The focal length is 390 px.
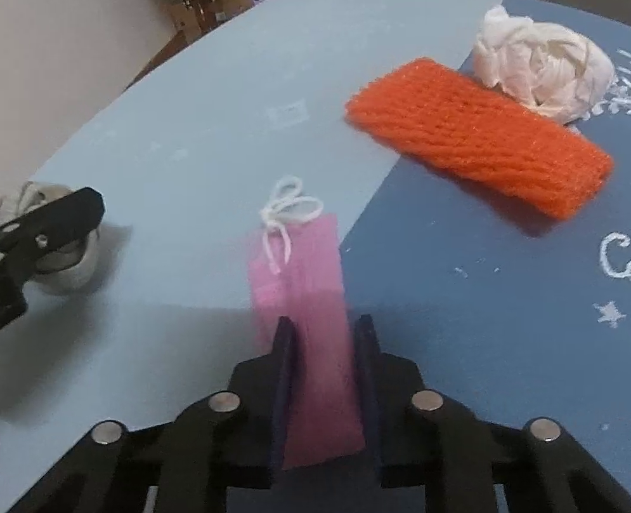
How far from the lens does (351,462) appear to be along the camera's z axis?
0.11 metres

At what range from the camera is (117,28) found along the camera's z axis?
1.09 m

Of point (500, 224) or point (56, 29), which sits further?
point (56, 29)

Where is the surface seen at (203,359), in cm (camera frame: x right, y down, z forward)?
(-4.2, 3.9, 13.9)

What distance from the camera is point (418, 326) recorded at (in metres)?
0.13

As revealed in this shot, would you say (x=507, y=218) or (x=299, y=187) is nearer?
(x=507, y=218)

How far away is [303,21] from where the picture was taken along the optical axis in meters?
0.32

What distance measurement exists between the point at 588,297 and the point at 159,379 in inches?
6.54

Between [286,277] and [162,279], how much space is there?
0.231 feet

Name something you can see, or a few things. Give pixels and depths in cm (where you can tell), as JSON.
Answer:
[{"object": "orange foam-mesh sleeve", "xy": [482, 143]}, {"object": "white string bow", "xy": [276, 216]}, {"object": "dark blue cloth", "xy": [577, 366], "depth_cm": 10.8}, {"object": "crumpled white plastic bag", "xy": [546, 62], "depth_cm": 15.4}]

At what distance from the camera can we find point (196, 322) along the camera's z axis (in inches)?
5.89

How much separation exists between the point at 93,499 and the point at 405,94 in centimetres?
20.6

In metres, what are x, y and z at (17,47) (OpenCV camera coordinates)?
(-0.825, -0.547, 0.714)

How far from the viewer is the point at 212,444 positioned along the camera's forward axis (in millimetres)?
67

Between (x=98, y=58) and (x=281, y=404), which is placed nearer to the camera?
(x=281, y=404)

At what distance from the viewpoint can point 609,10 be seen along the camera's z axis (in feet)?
1.98

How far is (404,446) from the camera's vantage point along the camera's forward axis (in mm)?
70

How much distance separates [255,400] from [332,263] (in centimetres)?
5.2
